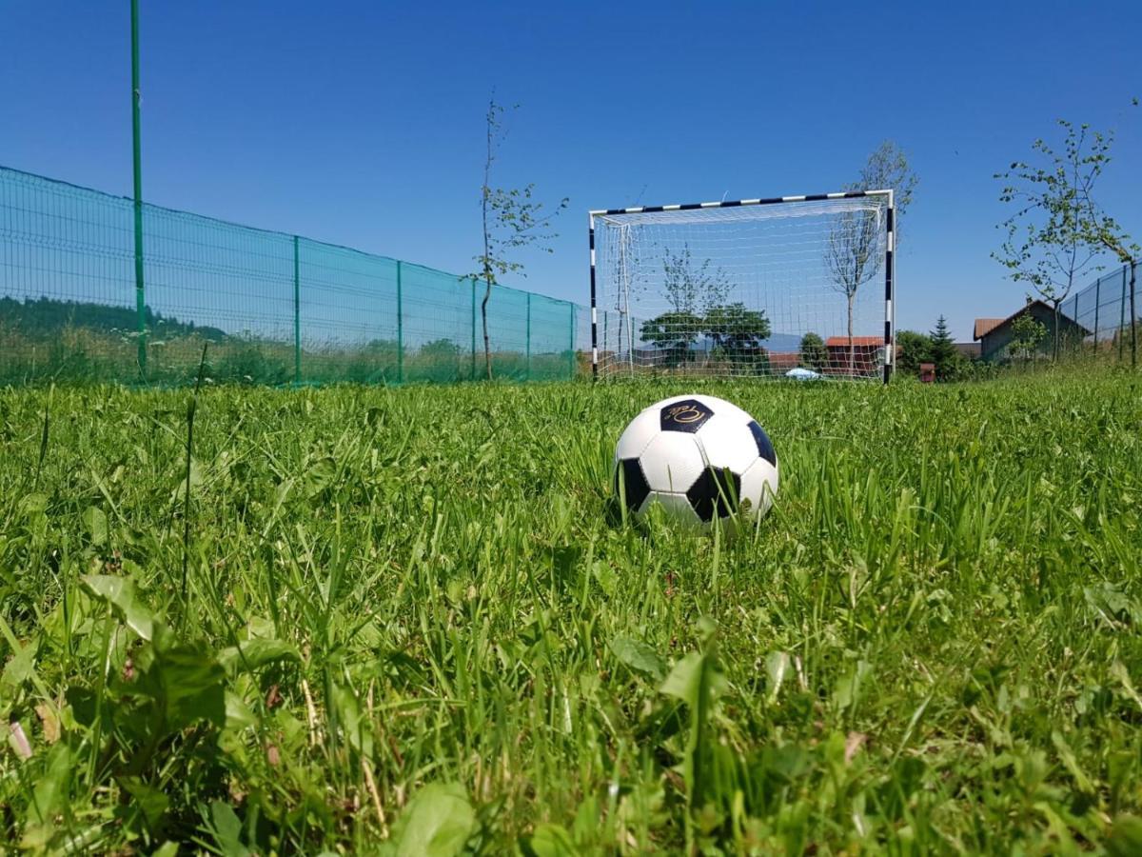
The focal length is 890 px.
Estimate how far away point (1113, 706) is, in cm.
92.7
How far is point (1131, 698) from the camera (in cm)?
92.8
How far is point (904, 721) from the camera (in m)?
0.92
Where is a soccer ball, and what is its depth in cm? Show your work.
Position in the image: (696, 462)
Edges: (615, 455), (777, 468)
Span in pixels = sqrt((777 - 615)^2 + (468 - 455)^2) = 163 px
Actual span ≈ 22.0 cm
Depth = focal length * actual span / span in pixels = 890 * 22.0 / 163 = 120.1 cm
